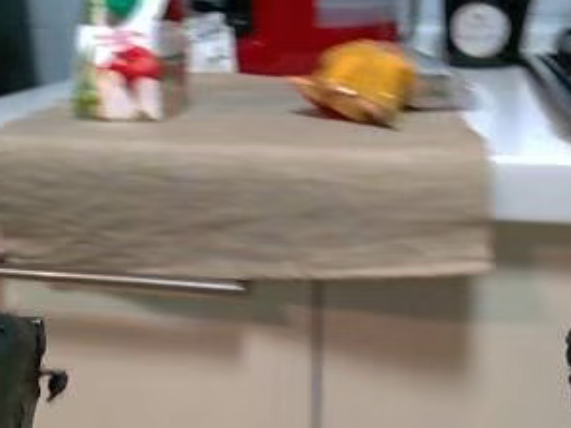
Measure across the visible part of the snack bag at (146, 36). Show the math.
True span ≈ 7.9 cm
Edges: (77, 36), (185, 36)
Span in the image = 185 - 77 = 108 px
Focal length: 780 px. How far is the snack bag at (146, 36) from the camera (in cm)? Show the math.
Depth = focal length * true span / span in the image = 780 * 7.9 / 108 = 57.1 cm
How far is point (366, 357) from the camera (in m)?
0.517
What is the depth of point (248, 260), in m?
0.483
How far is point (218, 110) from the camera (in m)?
0.607
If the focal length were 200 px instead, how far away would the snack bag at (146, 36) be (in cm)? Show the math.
Depth = focal length * true span / span in the image = 200 * 7.9 / 108 = 14.6 cm
